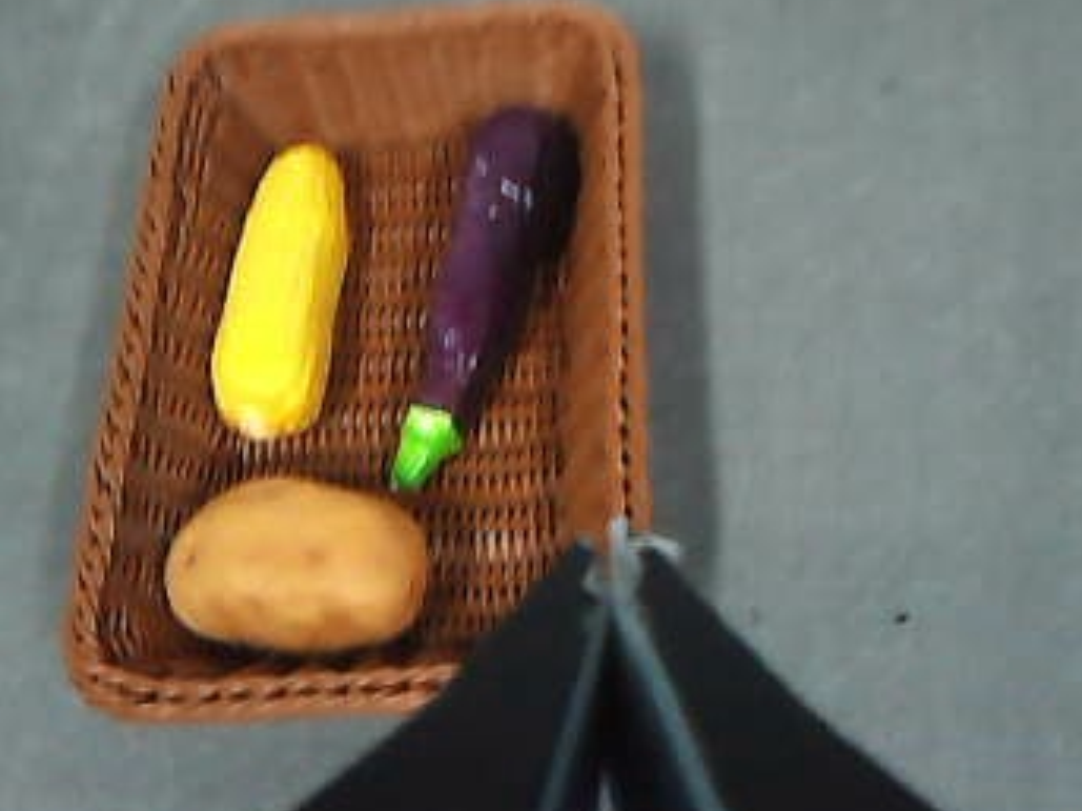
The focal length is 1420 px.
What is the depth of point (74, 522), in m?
0.550
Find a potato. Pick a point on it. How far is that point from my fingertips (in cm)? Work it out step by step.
Where the fingertips would meet: pixel (626, 573), depth ≈ 13.4 cm
Potato: pixel (291, 566), depth ≈ 46.8 cm
Ahead = object depth - fingertip depth = 46.8 - 13.4 = 33.4 cm
Right of the fingertips ≈ -11.0 cm
Down from the fingertips ≈ 6.2 cm
Straight-line distance = sqrt(ahead^2 + right^2 + down^2) = sqrt(33.4^2 + (-11.0)^2 + 6.2^2) = 35.7 cm
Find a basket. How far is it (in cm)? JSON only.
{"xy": [373, 361], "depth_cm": 56.9}
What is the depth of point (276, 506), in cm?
48.2
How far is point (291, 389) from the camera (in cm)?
52.6
